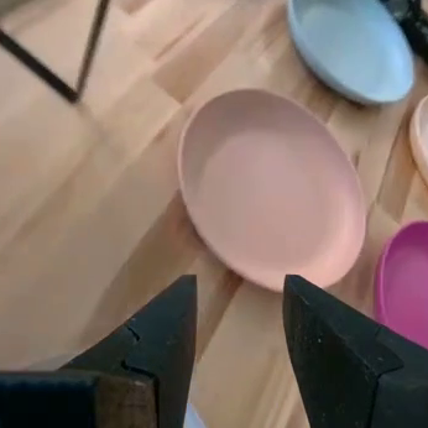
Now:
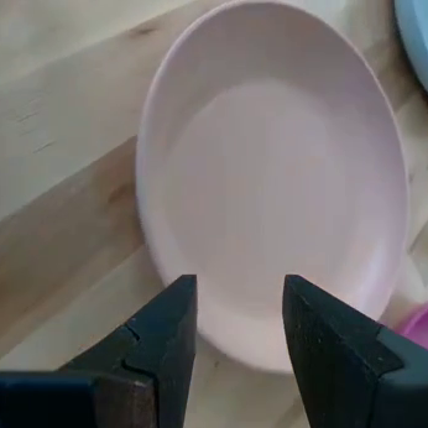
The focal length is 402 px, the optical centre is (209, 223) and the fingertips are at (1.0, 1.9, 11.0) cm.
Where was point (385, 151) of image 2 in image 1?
[328, 151]
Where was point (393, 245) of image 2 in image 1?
[355, 210]
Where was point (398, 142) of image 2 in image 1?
[336, 142]
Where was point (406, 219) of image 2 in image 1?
[359, 190]
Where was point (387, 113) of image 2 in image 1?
[321, 126]
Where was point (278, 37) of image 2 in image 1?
[236, 109]
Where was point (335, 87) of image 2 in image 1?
[281, 122]
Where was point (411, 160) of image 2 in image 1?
[351, 146]
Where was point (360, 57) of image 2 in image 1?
[290, 100]
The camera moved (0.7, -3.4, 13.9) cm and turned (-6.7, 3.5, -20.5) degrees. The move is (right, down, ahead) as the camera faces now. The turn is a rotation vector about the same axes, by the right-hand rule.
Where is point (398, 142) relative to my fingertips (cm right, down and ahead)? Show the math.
In image 1: (336, 142)
Lens distortion: small
With the camera's turn undone = (336, 142) rotated by (6.7, -3.5, 20.5) degrees = (341, 141)
Shift in x = 341 - 398 = -57 px
Pixels from centre = 341 - 209 = 132 px
Depth = (focal length * move right - pixels from centre * move ahead) / shift = (402 * 0.7 - 132 * 13.9) / (-57) = (281.4 - 1834.8) / (-57) = -1553.4 / (-57) = 27.3 cm
Right of the camera: about 13.0 cm
Down from the camera: about -5.5 cm
Offset = (right, down, depth) - fingertips = (13.0, -5.5, 27.3) - (1.0, 1.9, 11.0) = (12.0, -7.4, 16.3) cm
Between the fingers? no
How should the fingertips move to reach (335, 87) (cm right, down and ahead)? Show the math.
In image 1: (281, 122)
Lens distortion: small
With the camera's turn undone = (281, 122) rotated by (6.7, -3.5, 20.5) degrees = (298, 101)
Shift in x = 298 - 335 = -37 px
Pixels from centre = 298 - 209 = 89 px
Depth = (focal length * move right - pixels from centre * move ahead) / shift = (402 * 0.7 - 89 * 13.9) / (-37) = (281.4 - 1237.1) / (-37) = -955.7 / (-37) = 25.8 cm
Right of the camera: about 8.2 cm
Down from the camera: about -8.9 cm
Offset = (right, down, depth) - fingertips = (8.2, -8.9, 25.8) - (1.0, 1.9, 11.0) = (7.2, -10.8, 14.8) cm
Between the fingers? no
